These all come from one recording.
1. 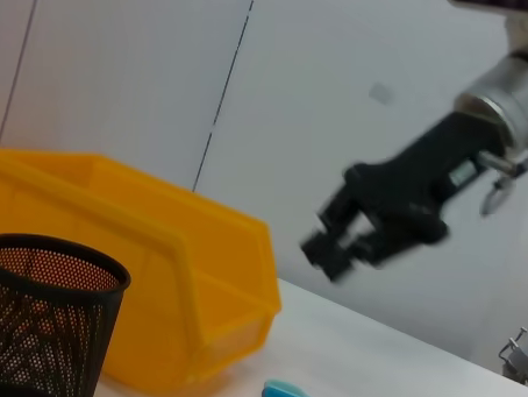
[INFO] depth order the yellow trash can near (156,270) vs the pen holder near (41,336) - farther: The yellow trash can
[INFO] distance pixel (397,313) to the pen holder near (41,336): 62 centimetres
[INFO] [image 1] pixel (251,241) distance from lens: 58 centimetres
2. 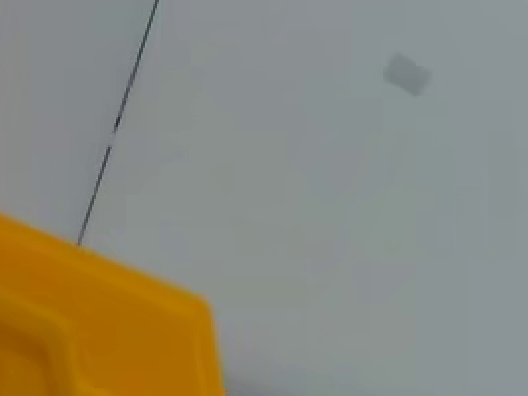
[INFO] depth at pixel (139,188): 94 centimetres
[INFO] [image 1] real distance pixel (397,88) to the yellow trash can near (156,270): 51 centimetres
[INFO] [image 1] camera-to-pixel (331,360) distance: 68 centimetres
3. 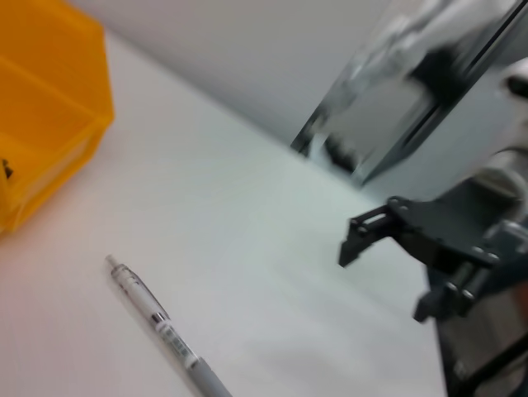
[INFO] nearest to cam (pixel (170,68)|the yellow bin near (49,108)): The yellow bin near (49,108)
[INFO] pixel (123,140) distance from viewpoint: 49 centimetres
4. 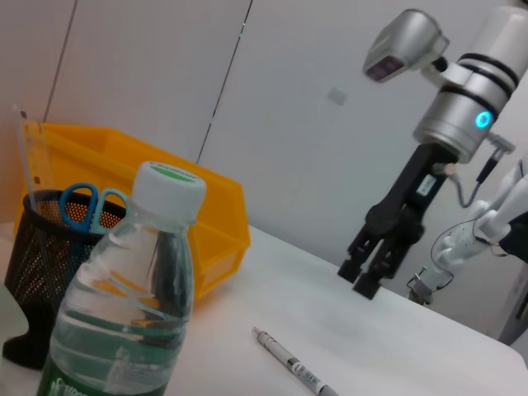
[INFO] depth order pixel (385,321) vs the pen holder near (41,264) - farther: Pixel (385,321)
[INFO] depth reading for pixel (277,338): 51 centimetres
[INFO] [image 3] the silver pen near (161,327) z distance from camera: 33 centimetres
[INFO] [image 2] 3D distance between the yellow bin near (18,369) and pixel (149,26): 52 centimetres
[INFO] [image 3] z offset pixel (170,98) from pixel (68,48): 26 centimetres
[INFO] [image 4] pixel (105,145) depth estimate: 59 centimetres
